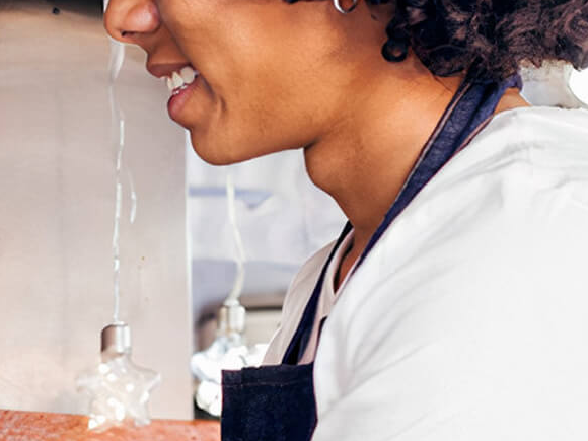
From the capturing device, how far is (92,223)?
231 centimetres

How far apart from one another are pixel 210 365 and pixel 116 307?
23cm

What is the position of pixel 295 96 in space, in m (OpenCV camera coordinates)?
(0.00, -0.09, 1.07)

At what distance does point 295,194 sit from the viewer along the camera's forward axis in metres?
3.25

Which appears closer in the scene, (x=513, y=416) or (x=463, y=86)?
(x=513, y=416)

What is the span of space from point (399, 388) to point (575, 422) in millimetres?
94

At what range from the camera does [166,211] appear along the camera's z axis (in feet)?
7.79

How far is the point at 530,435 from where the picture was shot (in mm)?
820

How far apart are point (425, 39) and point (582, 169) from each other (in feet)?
0.52

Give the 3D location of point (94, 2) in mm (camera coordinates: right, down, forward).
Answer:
(-318, -351, 2431)

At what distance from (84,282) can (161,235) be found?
151 millimetres

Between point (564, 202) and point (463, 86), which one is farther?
point (463, 86)

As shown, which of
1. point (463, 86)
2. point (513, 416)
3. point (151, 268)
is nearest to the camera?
point (513, 416)

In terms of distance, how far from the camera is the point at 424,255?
35.1 inches

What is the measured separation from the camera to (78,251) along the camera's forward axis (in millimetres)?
2289

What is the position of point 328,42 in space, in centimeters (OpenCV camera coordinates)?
(2, -12, 107)

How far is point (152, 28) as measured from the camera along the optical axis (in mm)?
1109

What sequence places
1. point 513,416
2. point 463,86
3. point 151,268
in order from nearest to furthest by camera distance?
point 513,416 < point 463,86 < point 151,268

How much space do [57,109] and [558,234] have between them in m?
1.54

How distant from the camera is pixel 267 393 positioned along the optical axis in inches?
43.1

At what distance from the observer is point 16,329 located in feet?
7.26

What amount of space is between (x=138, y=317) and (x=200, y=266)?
141cm
